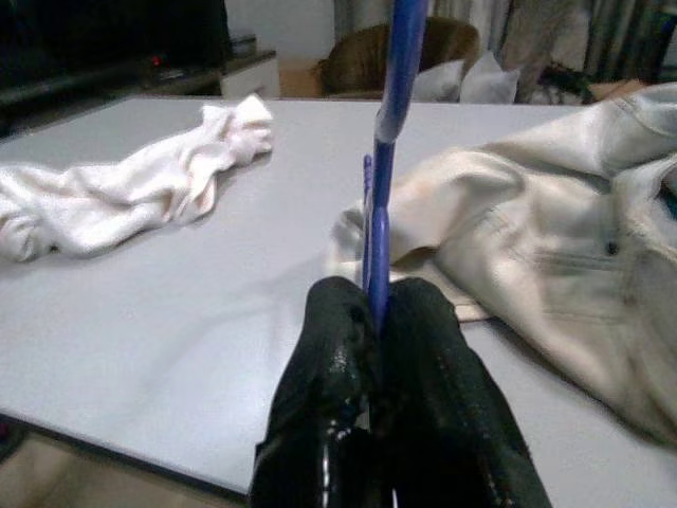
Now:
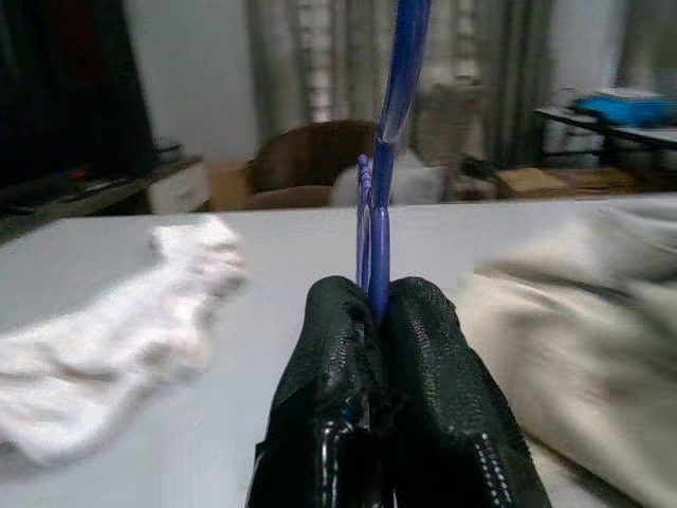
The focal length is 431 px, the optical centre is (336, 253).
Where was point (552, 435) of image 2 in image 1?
[475, 283]
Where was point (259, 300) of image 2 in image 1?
[276, 170]
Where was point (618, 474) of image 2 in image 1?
[517, 315]
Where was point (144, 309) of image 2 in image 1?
[165, 160]
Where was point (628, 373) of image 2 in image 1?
[579, 245]
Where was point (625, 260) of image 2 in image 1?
[621, 143]
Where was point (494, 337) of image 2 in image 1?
[445, 194]
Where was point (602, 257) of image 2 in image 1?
[602, 141]
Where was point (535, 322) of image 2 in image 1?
[491, 186]
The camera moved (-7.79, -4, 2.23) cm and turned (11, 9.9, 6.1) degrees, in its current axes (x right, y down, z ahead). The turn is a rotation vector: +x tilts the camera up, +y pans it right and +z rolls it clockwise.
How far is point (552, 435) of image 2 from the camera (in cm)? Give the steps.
Match in image 1: (475, 283)
Lens distortion: small
Corrected for the turn = (475, 283) rotated by (-11, -9.9, -6.1) degrees = (406, 354)
Parallax in x = 406 - 552 = -146 px
Pixels from centre = 406 - 336 = 70 px
Depth = (focal length × move right - pixels from centre × move ahead) / parallax = (431 × (-7.79) - 70 × 2.23) / (-146) = (-3357.49 - 156.1) / (-146) = -3513.59 / (-146) = 24.1 cm
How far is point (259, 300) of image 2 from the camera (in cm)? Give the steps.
Match in image 1: (276, 170)
Lens distortion: small
Corrected for the turn = (276, 170) rotated by (-11, -9.9, -6.1) degrees = (195, 263)
Parallax in x = 195 - 259 = -64 px
Pixels from centre = 195 - 336 = -141 px
Depth = (focal length × move right - pixels from centre × move ahead) / parallax = (431 × (-7.79) - (-141) × 2.23) / (-64) = (-3357.49 - (-314.43)) / (-64) = -3043.06 / (-64) = 47.5 cm
